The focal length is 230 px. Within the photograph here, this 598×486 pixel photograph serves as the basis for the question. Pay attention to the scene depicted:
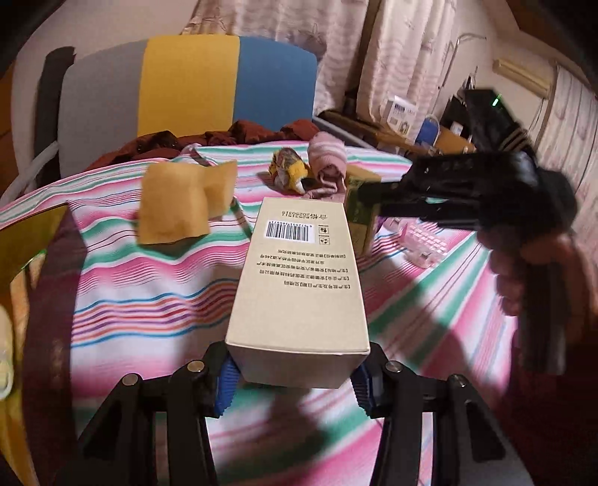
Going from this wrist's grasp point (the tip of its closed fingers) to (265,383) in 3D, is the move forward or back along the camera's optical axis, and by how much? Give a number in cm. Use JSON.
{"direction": "back", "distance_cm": 2.5}

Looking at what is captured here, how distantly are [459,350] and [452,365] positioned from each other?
0.072 feet

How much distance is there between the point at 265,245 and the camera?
0.11 metres

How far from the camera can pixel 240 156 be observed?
0.35 metres

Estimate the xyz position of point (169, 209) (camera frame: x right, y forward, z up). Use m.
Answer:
(-0.100, 0.161, 0.042)

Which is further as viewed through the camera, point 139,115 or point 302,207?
point 139,115

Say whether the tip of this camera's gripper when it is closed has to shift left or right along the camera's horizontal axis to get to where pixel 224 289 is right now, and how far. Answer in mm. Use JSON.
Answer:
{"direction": "left", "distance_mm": 51}

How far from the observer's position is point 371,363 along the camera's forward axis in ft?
0.27

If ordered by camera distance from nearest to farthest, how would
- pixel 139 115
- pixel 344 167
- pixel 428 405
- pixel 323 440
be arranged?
pixel 428 405 < pixel 323 440 < pixel 344 167 < pixel 139 115

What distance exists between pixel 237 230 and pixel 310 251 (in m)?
0.13

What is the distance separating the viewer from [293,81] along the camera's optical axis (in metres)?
0.76

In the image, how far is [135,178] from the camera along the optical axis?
257mm

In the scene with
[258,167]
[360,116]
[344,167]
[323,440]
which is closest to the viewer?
[323,440]

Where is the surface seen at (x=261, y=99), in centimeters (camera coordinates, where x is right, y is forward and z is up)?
(-13.0, 75.2, 64.7)

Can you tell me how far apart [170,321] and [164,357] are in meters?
0.03

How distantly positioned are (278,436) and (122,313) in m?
0.13

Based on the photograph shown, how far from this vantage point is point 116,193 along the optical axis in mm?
222

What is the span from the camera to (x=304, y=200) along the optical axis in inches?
5.39

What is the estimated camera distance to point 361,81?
87.5 centimetres

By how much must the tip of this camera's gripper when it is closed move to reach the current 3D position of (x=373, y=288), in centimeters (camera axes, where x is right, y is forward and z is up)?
(7.2, 7.1, 1.0)

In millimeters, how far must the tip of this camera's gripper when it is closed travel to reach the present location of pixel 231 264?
78

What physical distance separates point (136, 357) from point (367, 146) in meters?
0.86

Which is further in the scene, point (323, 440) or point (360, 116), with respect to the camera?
point (360, 116)

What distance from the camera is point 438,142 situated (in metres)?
1.68

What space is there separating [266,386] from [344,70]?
137.9 centimetres

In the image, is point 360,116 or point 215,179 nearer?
point 215,179

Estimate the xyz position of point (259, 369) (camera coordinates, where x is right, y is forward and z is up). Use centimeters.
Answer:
(-1.5, 9.0, -4.6)
